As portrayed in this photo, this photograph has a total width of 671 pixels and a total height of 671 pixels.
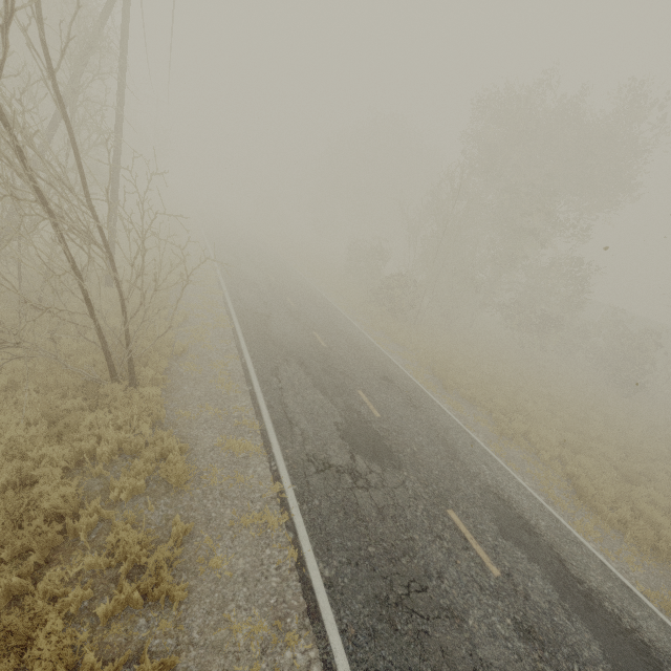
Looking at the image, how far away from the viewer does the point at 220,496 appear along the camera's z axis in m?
6.67

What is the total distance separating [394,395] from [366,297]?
1543cm

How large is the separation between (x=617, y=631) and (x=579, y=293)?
76.3 ft

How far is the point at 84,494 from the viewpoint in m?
5.95

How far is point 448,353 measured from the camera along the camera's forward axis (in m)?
19.7

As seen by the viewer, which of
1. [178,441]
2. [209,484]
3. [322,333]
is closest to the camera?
[209,484]

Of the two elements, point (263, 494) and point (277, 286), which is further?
point (277, 286)

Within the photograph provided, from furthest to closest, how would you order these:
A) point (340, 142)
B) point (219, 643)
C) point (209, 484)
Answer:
point (340, 142), point (209, 484), point (219, 643)

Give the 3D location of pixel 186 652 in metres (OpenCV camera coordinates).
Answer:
(-1.95, 4.14, 4.38)

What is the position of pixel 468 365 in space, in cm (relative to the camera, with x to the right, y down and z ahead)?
(747, 168, 1889)

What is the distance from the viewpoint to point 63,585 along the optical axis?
15.3ft

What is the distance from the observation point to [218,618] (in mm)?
4832

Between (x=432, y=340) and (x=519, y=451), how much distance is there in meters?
10.4

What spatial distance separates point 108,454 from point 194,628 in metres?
3.71

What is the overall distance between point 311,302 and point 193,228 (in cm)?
2034

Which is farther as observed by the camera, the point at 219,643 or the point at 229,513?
the point at 229,513

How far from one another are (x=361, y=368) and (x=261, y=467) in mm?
6979

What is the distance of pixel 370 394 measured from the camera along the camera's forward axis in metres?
12.0

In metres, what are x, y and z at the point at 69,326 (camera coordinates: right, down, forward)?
(-7.94, -0.27, 10.02)

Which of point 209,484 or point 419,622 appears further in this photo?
point 209,484

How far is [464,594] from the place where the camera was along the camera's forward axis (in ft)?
19.7

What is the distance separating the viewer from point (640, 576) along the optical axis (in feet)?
26.8
